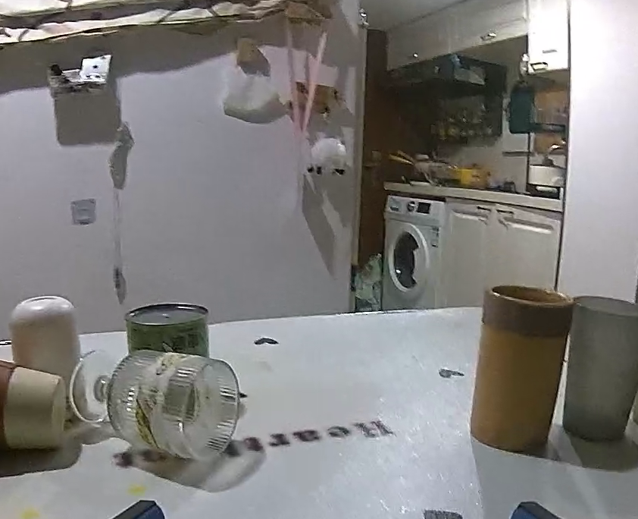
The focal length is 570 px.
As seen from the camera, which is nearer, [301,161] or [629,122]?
[301,161]

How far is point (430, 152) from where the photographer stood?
3764 millimetres

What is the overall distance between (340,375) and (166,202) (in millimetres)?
847

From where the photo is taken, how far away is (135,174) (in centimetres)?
125.0

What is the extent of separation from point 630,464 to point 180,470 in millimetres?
346

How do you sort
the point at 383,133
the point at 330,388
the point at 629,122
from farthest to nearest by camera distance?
the point at 383,133 > the point at 629,122 > the point at 330,388

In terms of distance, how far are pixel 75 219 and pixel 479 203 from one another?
1.962 metres

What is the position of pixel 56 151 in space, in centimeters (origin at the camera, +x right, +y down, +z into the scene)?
(-58.8, -26.7, 117.7)

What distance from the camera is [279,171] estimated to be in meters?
1.361

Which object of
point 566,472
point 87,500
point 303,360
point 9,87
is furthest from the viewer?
point 9,87

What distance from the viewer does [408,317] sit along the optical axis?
2.630ft

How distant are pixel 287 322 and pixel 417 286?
8.220 ft

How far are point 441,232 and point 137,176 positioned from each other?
202.0 centimetres

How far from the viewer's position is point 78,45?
3.757 feet

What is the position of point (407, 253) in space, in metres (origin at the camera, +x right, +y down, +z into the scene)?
(0.511, -0.043, 3.284)

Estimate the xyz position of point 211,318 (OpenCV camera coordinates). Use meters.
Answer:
(-0.259, 0.138, 1.349)

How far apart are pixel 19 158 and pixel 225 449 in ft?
3.408

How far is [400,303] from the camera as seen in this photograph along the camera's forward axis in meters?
3.342

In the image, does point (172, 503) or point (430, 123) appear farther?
point (430, 123)

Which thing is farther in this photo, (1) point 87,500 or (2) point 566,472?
(2) point 566,472

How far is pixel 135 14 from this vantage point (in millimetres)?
1155

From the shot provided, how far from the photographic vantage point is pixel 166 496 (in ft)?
1.090

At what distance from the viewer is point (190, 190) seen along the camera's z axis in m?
1.296
